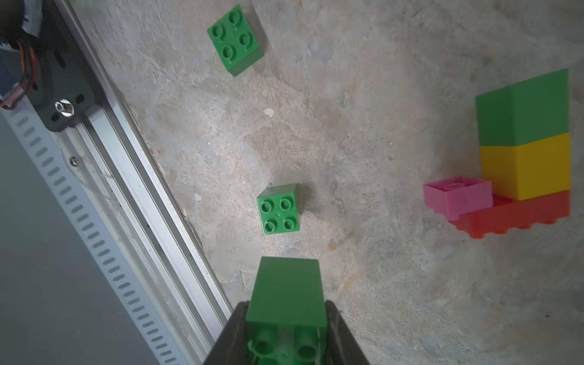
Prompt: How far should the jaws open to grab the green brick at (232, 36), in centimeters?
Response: 3.3 centimeters

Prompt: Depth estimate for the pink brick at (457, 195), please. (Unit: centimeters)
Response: 15.9 centimeters

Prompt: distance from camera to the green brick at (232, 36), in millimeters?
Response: 169 millimeters

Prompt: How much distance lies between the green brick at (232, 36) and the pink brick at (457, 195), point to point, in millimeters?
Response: 215 millimeters

